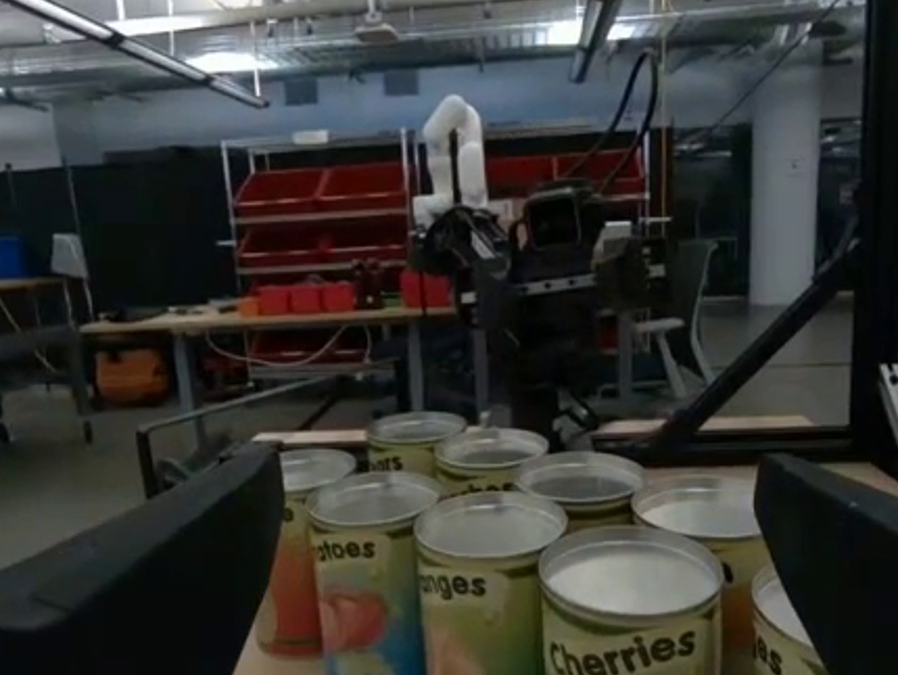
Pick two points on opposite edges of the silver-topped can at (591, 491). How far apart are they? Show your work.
Actual size ≈ 5.1 cm
Opposite edges: (525, 491), (633, 491)
Size in the image = 633 - 525 = 108 px
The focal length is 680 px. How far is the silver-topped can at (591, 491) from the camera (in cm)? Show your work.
Depth = focal length · actual size / size in the image = 680 · 5.1 / 108 = 32.1 cm
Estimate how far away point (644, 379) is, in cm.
311.8
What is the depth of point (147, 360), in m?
4.265
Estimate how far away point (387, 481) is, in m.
0.347
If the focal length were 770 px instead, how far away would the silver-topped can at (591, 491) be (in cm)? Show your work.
Depth = focal length · actual size / size in the image = 770 · 5.1 / 108 = 36.4 cm
